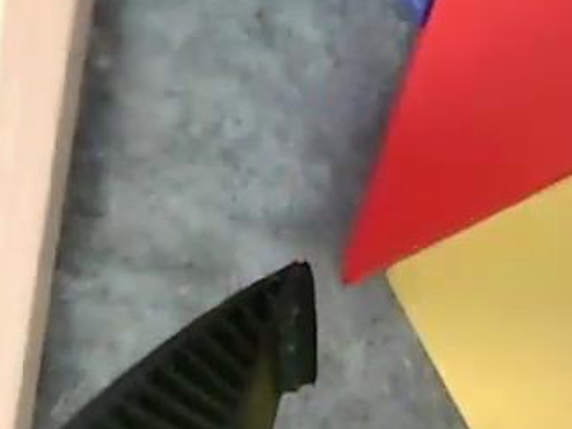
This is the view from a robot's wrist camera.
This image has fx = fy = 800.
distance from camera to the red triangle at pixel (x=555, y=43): 0.12 m
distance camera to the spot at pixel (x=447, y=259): 0.13 m
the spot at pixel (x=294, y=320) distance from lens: 0.11 m
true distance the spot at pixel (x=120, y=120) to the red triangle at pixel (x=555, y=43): 0.07 m
